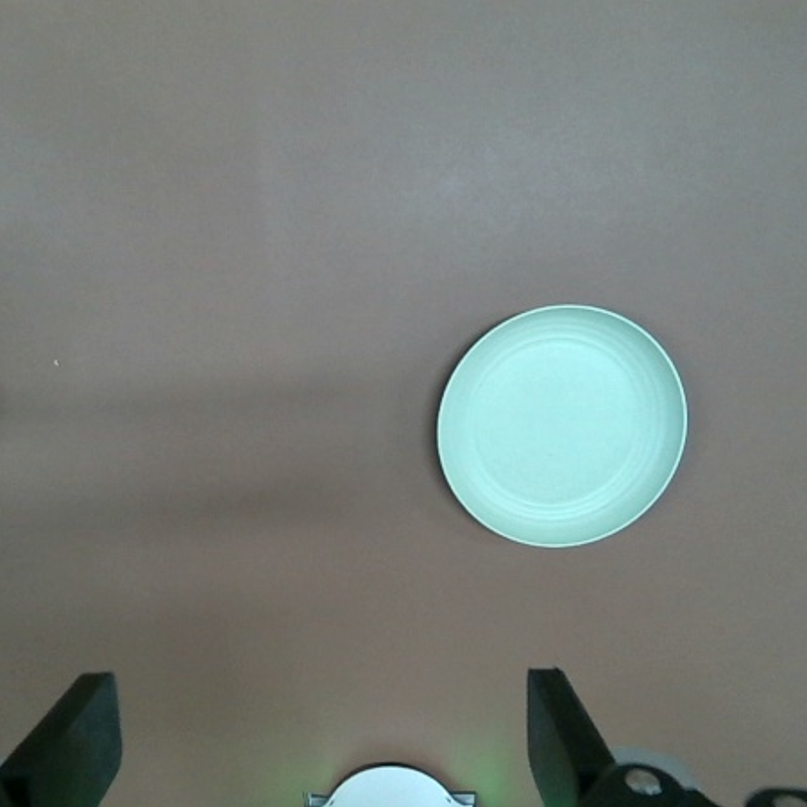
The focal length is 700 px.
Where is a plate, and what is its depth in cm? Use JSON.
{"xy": [562, 423], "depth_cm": 64.2}
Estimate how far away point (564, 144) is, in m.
0.592
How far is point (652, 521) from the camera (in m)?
0.667
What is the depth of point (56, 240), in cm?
62.5
